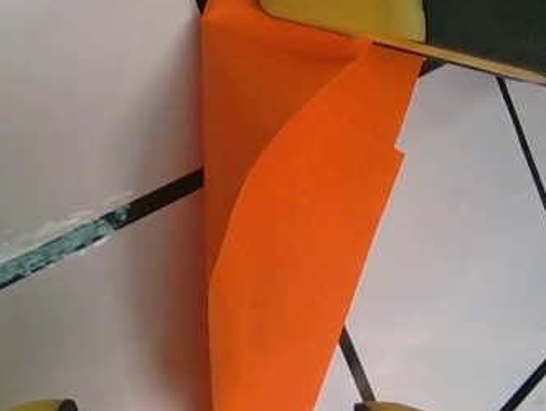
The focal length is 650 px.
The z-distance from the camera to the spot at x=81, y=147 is 5.0 inches.
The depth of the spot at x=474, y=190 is 7.9 inches.
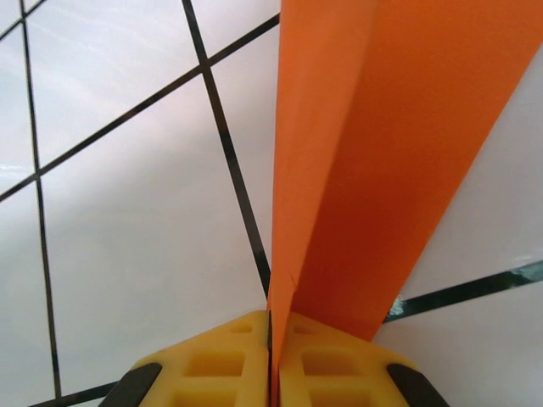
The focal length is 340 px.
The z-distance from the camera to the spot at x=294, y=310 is 3.7 inches.
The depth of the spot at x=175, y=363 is 2.5 inches.
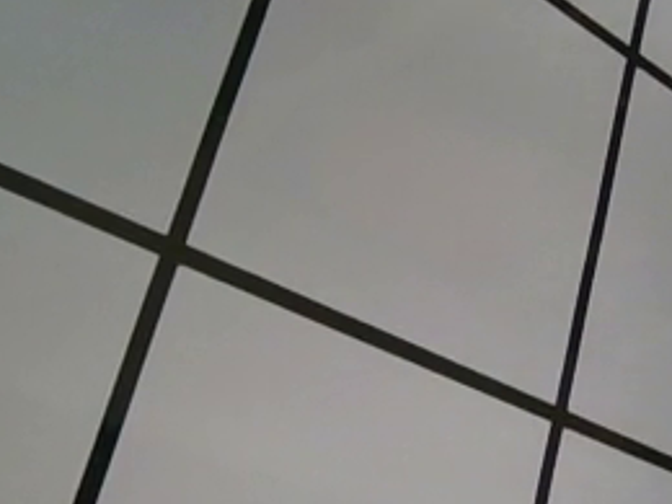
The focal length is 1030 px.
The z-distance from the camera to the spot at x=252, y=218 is 8.0 inches.
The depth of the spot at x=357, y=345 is 8.3 inches.
